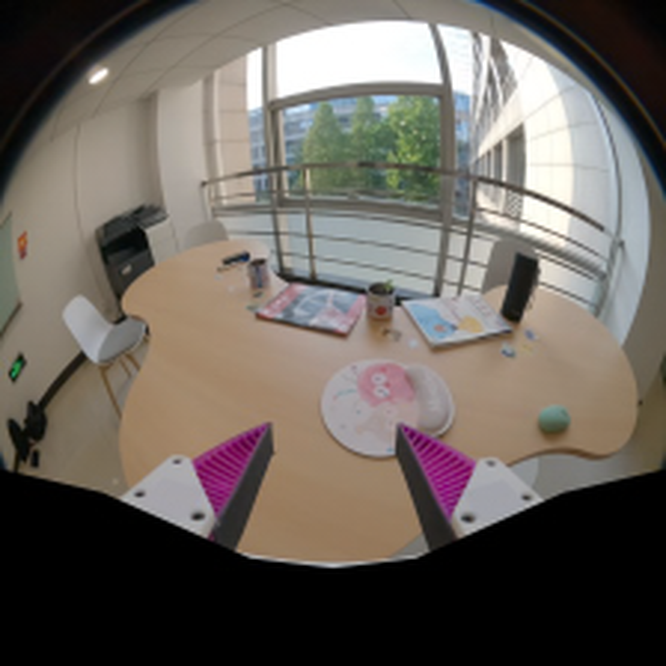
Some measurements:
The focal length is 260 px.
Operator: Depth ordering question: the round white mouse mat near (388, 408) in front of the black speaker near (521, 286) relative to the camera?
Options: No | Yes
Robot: Yes
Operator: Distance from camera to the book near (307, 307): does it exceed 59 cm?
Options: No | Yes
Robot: Yes
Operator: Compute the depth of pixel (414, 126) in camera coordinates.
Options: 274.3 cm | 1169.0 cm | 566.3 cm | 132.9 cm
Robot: 132.9 cm
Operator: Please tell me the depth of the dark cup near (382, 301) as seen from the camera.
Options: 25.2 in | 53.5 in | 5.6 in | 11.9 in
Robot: 25.2 in
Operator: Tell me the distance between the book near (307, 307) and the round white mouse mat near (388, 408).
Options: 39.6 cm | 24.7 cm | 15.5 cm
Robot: 39.6 cm
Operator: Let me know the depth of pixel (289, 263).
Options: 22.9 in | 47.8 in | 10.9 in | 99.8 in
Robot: 99.8 in
